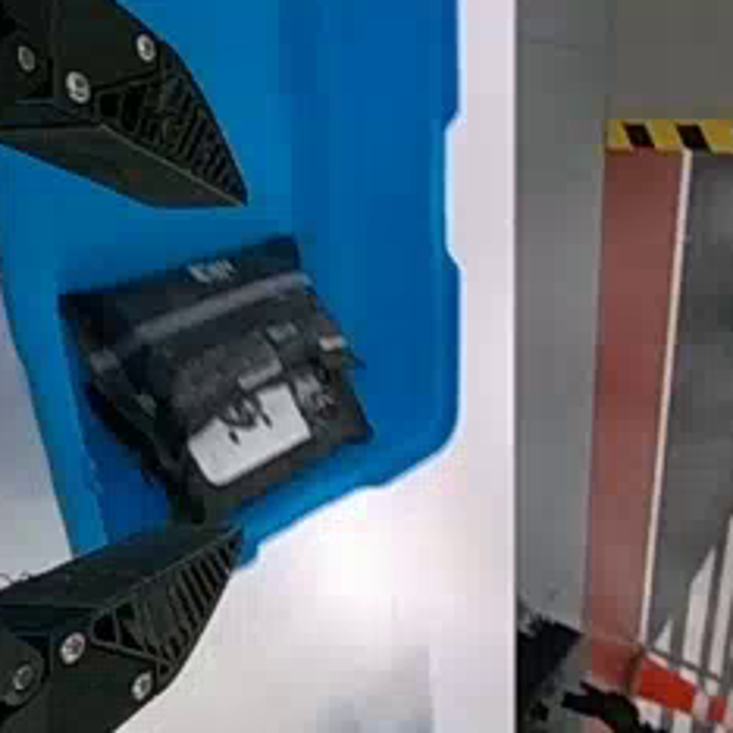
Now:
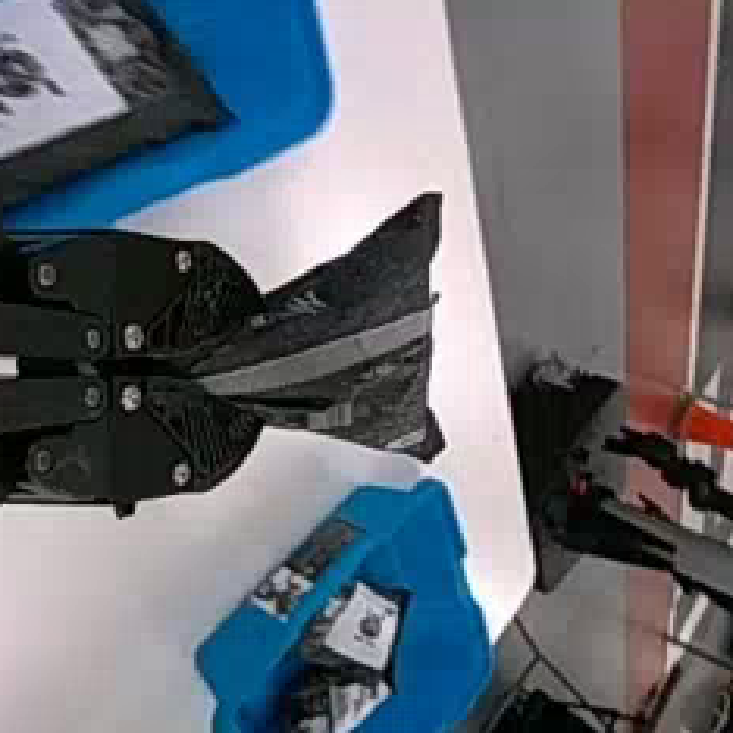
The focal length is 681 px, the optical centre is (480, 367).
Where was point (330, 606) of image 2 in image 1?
out of view
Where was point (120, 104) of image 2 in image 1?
[304, 431]
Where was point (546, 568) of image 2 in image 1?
out of view
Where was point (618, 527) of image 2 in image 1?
out of view
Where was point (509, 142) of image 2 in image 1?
hidden
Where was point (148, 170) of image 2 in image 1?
[319, 485]
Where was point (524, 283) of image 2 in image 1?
hidden
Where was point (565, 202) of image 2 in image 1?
[537, 447]
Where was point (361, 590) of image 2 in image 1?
out of view
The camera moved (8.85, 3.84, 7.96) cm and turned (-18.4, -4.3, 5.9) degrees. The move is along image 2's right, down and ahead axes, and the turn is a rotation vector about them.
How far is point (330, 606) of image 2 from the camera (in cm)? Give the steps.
In image 1: out of view, so can't triangulate
Estimated depth ≈ 54.9 cm
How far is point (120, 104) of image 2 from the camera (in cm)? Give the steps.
In image 1: (304, 431)
Lens distortion: small
With the camera's turn undone = (304, 431) rotated by (18.4, 4.3, -5.9) degrees = (351, 226)
Shift in x = 351 - 120 = 231 px
Pixels from centre = 351 - 480 = -129 px
Depth = (focal length × move right - pixels from centre × move ahead) / shift = (681 × 8.85 - (-129) × 7.96) / 231 = (6026.85 - (-1026.84)) / 231 = 7053.69 / 231 = 30.5 cm
